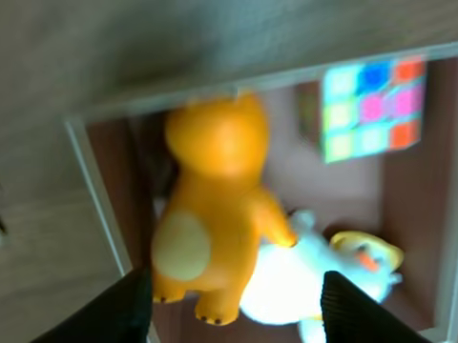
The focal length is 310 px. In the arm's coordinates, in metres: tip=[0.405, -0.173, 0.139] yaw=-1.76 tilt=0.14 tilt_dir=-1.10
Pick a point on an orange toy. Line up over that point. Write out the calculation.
Orange toy: at (223, 211)
Where the gripper would land: (220, 179)
Gap right in the picture: about 0.001 m
Gap up in the picture: about -0.015 m
Picture right, in the arm's axes = (cos(yaw), sin(yaw)) = (cos(-1.76), sin(-1.76)) = (-0.188, -0.982)
Picture up, in the arm's axes = (-sin(yaw), cos(yaw)) = (0.982, -0.188)
Move = gap right * picture right + gap up * picture up = 0.001 * (-0.188, -0.982) + (-0.015) * (0.982, -0.188) = (-0.015, 0.002) m
New position = tip + move = (0.405, -0.173) + (-0.015, 0.002) = (0.390, -0.171) m
Distance to move = sqrt((-0.015)^2 + 0.002^2) = 0.015 m
Lined up before the move (within 0.02 m)? 0.015 < 0.02, so yes
